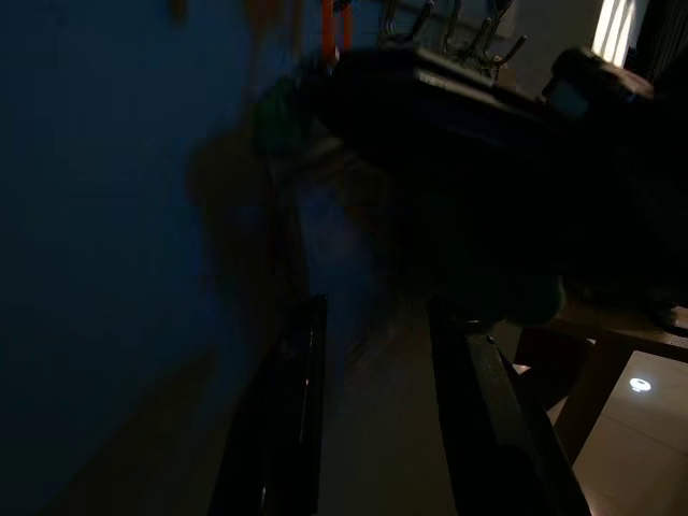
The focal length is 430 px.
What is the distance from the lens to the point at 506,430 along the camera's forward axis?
70mm

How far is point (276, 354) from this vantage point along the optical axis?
8.9 cm

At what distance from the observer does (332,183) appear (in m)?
0.119

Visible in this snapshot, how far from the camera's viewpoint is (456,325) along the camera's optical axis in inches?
3.67

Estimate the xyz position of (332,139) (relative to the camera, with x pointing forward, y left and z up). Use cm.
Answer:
(11.5, 0.4, 3.2)

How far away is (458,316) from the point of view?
9.7cm

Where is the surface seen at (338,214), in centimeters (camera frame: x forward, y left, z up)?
(12.6, 0.3, 1.3)

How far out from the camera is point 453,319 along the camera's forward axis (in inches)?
3.75

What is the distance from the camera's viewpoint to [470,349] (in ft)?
0.279

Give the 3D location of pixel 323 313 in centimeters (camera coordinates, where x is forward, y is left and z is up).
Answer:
(10.5, 0.6, -1.3)

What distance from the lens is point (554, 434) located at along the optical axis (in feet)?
0.242

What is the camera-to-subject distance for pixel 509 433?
69 mm
